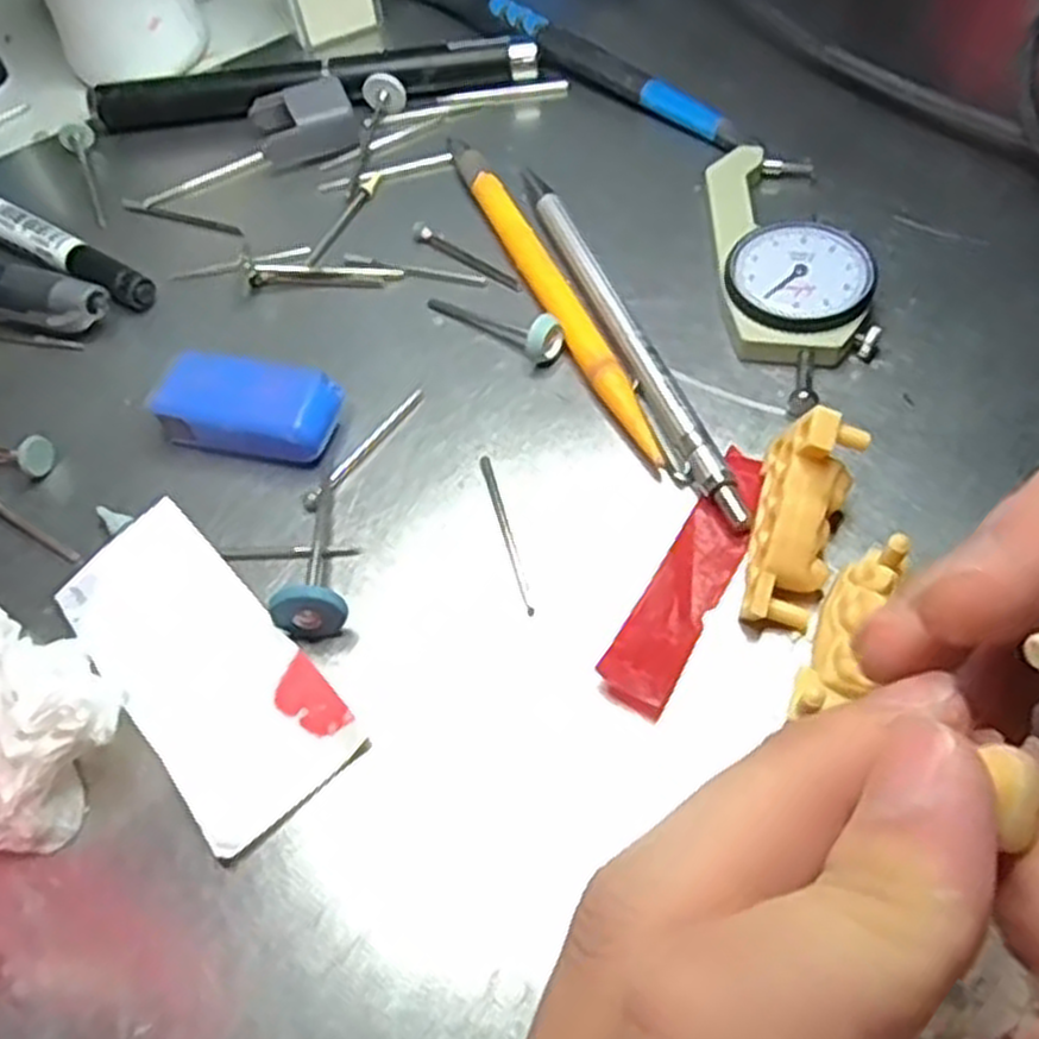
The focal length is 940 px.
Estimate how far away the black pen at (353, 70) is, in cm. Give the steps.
Edge pixels: (91, 111), (539, 58)
True span across the line of sight ~ 15.0 cm
Span in the image = sqrt((539 - 91)**2 + (111 - 58)**2) = 451 px
Distance from the camera = focal length * true span / span in the image = 940 * 15.0 / 451 = 31.3 cm
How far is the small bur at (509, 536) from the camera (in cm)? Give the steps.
Edge pixels: (482, 456), (532, 616)
True span across the line of sight ~ 3.9 cm
Span in the image = sqrt((532 - 482)**2 + (616 - 456)**2) = 168 px
Distance from the camera = focal length * true span / span in the image = 940 * 3.9 / 168 = 21.8 cm
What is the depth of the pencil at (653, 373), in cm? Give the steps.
Edge pixels: (542, 181), (738, 531)
True span across the line of sight ~ 10.6 cm
Span in the image = sqrt((738 - 542)**2 + (531 - 181)**2) = 401 px
Distance from the camera = focal length * true span / span in the image = 940 * 10.6 / 401 = 24.8 cm
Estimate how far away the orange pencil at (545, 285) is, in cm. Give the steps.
Edge pixels: (457, 141), (664, 468)
True span across the line of sight ~ 10.6 cm
Span in the image = sqrt((664 - 457)**2 + (468 - 141)**2) = 387 px
Distance from the camera = focal length * true span / span in the image = 940 * 10.6 / 387 = 25.7 cm
